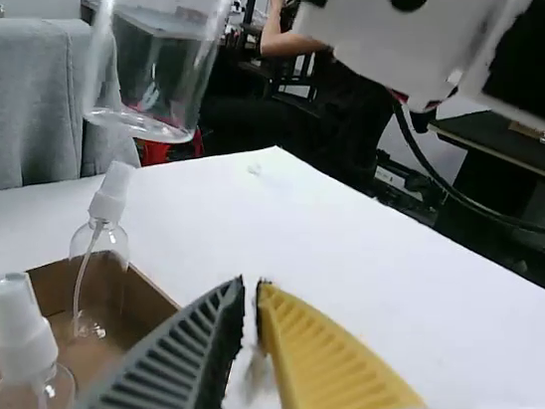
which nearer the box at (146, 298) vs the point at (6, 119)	The box at (146, 298).
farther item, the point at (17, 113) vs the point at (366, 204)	The point at (366, 204).
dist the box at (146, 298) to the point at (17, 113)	0.25 m.
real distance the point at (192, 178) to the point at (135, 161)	0.08 m.
